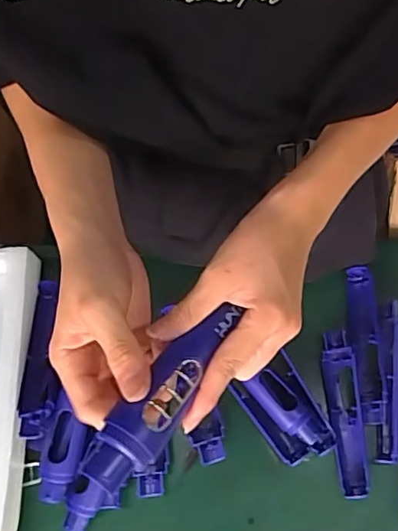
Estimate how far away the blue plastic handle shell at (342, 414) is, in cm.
59.1
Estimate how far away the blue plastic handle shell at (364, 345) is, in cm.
60.6
